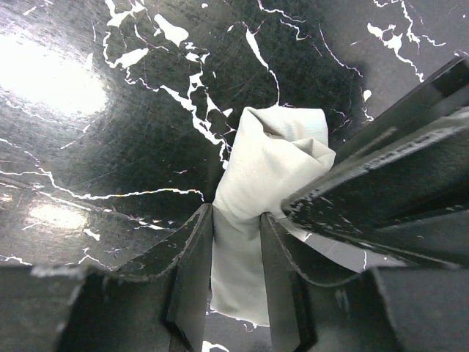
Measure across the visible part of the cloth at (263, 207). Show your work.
Physical size ≈ 13.1 cm
Edges: (228, 315), (297, 108)
Apparent size = √((297 - 228)² + (315 - 108)²) = 218 px
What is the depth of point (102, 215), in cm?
13.5
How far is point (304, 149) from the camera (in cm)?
12.7
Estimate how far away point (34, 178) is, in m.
0.12
